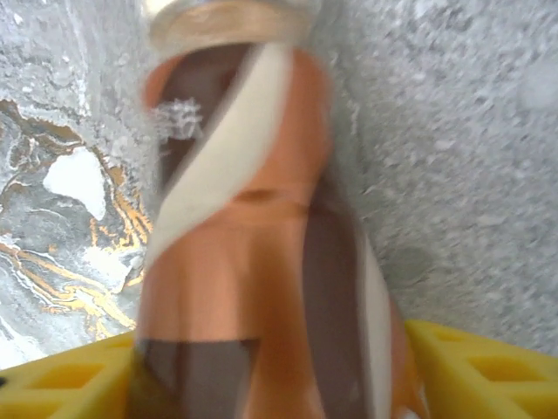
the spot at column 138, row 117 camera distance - 95 millimetres
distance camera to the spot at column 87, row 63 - 94 millimetres
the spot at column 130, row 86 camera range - 94 millimetres
